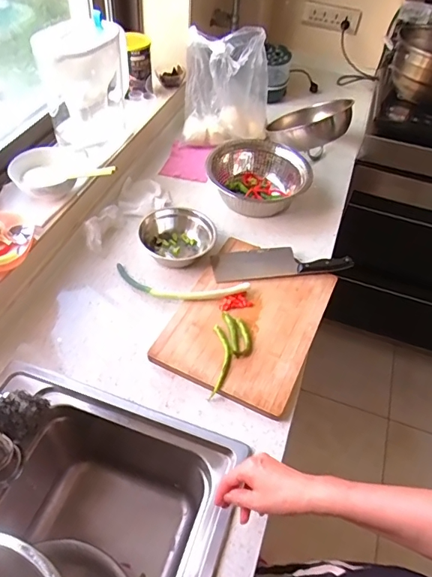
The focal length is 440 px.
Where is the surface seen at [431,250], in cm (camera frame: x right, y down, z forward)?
(68.6, -12.0, 140.8)

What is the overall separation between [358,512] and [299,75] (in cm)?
147.0

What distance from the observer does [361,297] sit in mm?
1626

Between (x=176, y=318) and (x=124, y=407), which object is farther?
(x=176, y=318)

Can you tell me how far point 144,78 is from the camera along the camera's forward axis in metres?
1.199

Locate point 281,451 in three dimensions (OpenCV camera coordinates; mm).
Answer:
(104, 258, 701)

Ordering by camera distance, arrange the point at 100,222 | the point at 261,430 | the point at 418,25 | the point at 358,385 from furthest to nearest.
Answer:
the point at 358,385 > the point at 418,25 > the point at 100,222 > the point at 261,430

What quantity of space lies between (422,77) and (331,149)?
0.936 feet

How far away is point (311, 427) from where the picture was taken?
1565mm

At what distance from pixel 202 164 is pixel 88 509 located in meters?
0.816

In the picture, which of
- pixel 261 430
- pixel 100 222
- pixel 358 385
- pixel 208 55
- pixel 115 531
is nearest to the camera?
pixel 261 430

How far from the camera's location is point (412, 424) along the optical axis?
160.0 centimetres

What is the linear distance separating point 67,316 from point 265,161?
638 millimetres

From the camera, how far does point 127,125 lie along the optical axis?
42.65 inches

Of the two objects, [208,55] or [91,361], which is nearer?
[91,361]

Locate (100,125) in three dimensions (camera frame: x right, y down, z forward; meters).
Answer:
(-0.267, -0.377, 1.028)

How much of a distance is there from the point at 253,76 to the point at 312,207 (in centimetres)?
37.0

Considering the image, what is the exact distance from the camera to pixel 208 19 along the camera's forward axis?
4.405 ft

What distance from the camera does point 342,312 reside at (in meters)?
1.719

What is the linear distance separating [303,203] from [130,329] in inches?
21.78

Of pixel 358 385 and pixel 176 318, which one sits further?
pixel 358 385

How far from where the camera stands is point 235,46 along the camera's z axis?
114.8 cm

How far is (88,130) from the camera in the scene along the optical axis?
3.297 ft
